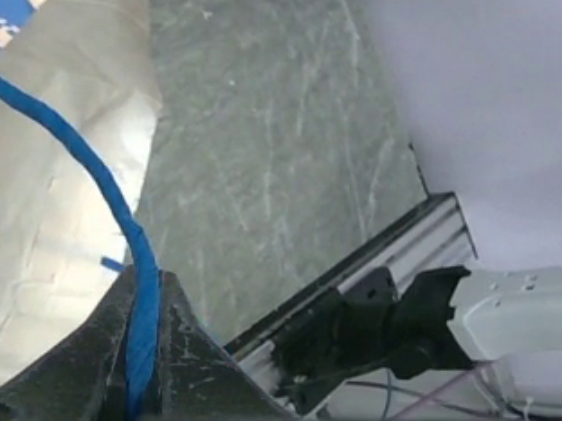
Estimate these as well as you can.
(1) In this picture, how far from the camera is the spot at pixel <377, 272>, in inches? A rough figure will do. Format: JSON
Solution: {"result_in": 31}
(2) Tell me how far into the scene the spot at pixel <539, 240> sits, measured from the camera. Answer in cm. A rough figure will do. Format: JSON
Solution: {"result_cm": 89}
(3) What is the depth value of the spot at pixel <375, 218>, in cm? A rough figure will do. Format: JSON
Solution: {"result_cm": 81}
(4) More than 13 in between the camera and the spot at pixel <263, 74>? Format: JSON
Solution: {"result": true}
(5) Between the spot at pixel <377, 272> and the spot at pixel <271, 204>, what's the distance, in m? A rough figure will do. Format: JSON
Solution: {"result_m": 0.17}
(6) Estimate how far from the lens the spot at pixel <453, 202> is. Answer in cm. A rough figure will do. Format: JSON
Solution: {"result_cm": 93}
